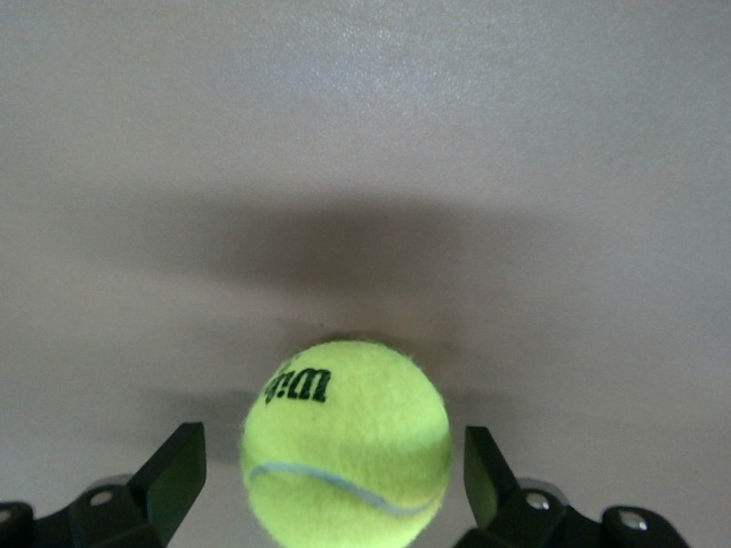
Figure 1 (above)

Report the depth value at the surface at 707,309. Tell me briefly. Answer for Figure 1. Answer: The camera is separated from the surface at 707,309 by 6.3in.
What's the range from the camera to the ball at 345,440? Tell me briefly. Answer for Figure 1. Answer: The distance between the lens and the ball at 345,440 is 4.6in.
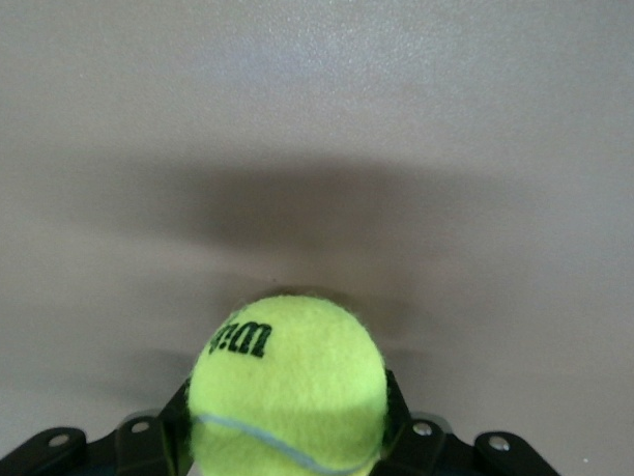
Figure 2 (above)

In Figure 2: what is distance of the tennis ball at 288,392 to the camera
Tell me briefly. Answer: Along the camera's viewing axis, the tennis ball at 288,392 is 4.1in out.
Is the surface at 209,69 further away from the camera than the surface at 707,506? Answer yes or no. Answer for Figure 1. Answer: No.
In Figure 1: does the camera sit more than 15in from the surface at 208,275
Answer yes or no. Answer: No.
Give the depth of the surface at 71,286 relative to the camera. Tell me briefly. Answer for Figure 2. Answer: The surface at 71,286 appears at a camera distance of 6.2in.
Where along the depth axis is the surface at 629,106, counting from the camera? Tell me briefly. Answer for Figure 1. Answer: The z-distance from the camera to the surface at 629,106 is 5.6in.
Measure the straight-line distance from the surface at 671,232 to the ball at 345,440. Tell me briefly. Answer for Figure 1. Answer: The vector from the surface at 671,232 to the ball at 345,440 has a length of 5.2in.
